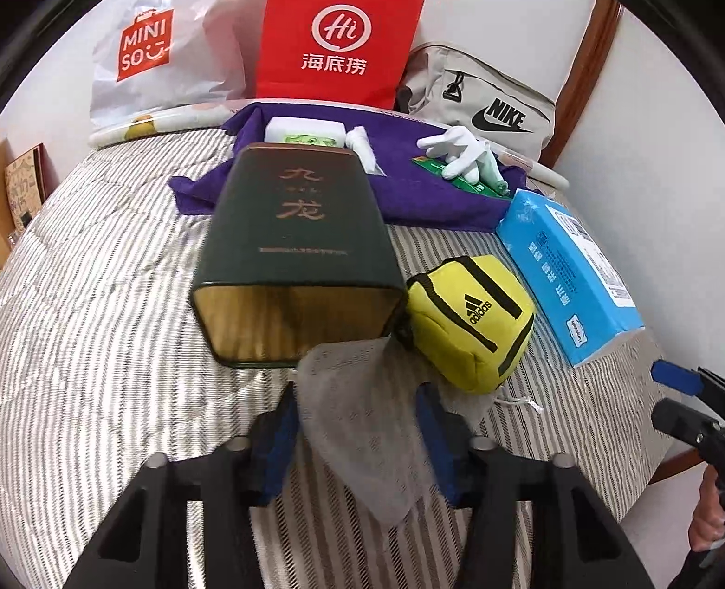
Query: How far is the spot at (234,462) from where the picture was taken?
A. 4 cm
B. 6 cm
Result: B
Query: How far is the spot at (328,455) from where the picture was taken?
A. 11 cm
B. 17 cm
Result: A
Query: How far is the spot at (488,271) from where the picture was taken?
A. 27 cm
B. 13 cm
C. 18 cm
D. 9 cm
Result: C
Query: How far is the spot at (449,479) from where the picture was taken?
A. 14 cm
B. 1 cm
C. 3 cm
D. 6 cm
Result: D
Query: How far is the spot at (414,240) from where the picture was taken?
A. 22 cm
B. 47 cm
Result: A
